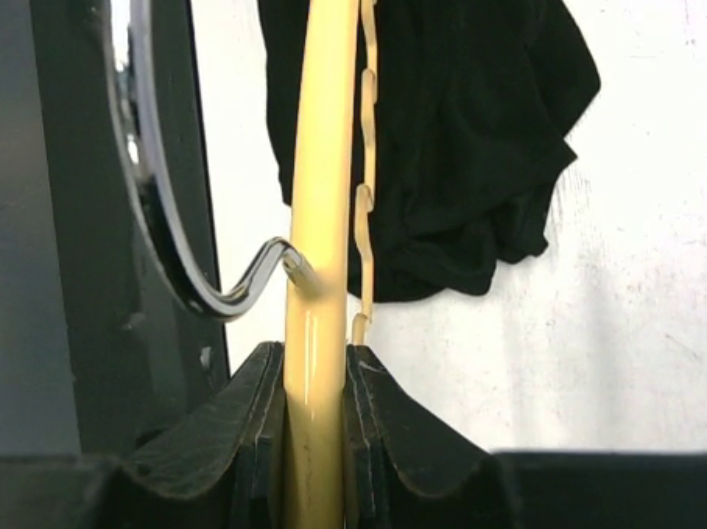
Checking: how far is point (89, 232) from point (215, 464)? Give it in m. Round it. Digits only.
0.43
I'd like the distance from the camera to point (472, 400). Give it in m. Round it. Digits only.
0.41
What's the depth of point (89, 232) in this frame? Give it in m. Round it. Digits only.
0.46
Which has the larger distance to the camera, point (433, 518) or point (675, 293)?
point (675, 293)
Depth estimate for point (701, 227), please. Give it in m. Round it. Digits only.
0.38
